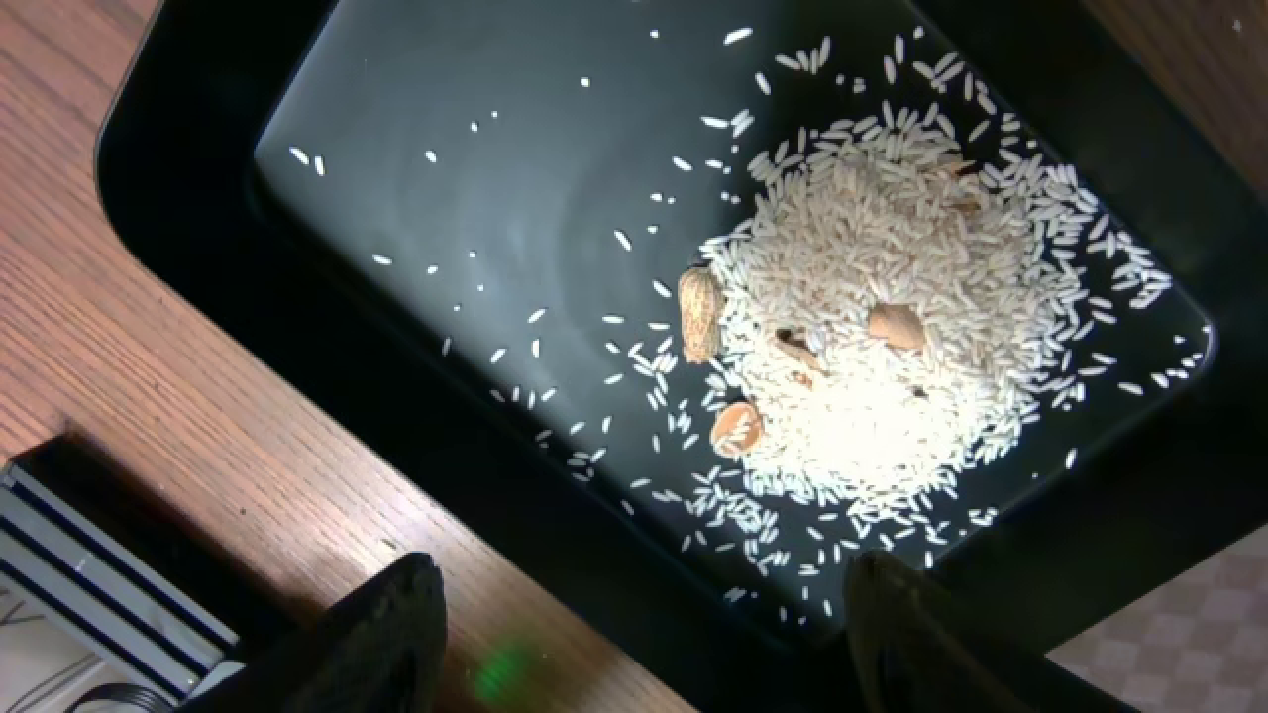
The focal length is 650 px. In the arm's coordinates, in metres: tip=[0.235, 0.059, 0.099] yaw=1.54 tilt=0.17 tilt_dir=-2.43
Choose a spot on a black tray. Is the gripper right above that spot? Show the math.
Black tray: at (1112, 515)
Where the gripper would land: (678, 356)
Offset right in the image: about 0.124 m
Offset up in the image: about -0.036 m
Image right, in the arm's axes = (cos(yaw), sin(yaw)) = (cos(1.54), sin(1.54)) = (0.031, 1.000)
Image up, in the arm's axes = (-sin(yaw), cos(yaw)) = (-1.000, 0.031)
Move = offset right * image right + offset up * image up = 0.124 * (0.031, 1.000) + (-0.036) * (-1.000, 0.031) = (0.040, 0.123) m
Goal = tip + move = (0.235, 0.059) + (0.040, 0.123) = (0.275, 0.182) m
Length of the move = sqrt(0.040^2 + 0.123^2) = 0.129 m
Lined up (within 0.02 m)? 0.129 >= 0.02, so no
